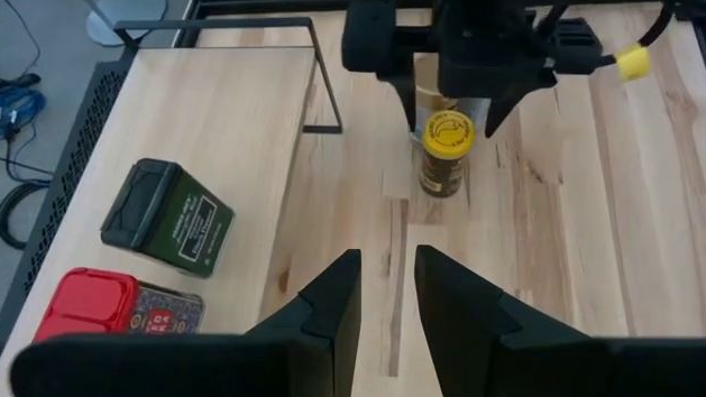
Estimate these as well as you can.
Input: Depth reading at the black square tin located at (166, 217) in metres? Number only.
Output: 0.219
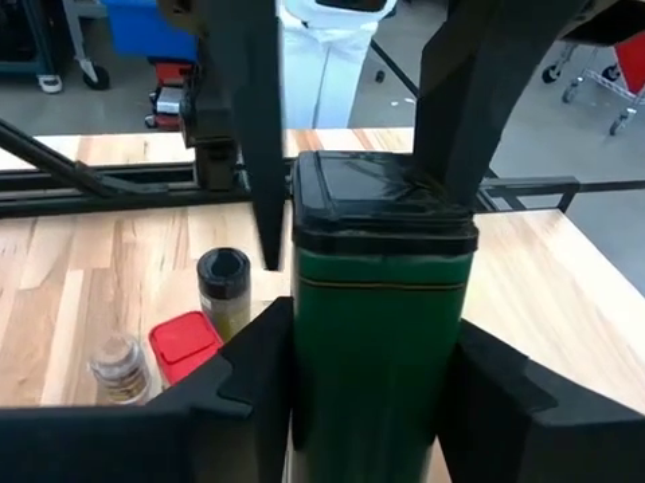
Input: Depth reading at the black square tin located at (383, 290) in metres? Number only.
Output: 0.072
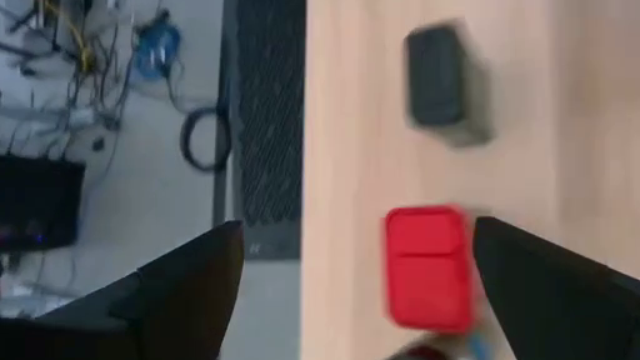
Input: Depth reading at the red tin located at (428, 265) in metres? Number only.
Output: 0.214
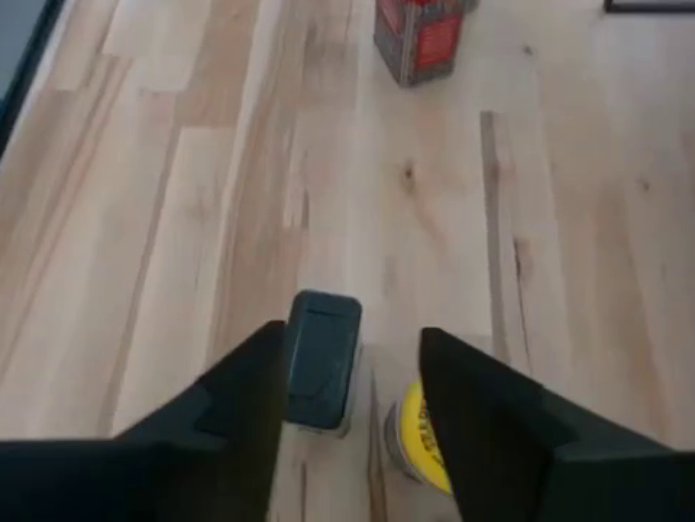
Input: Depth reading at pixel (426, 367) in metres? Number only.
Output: 0.103
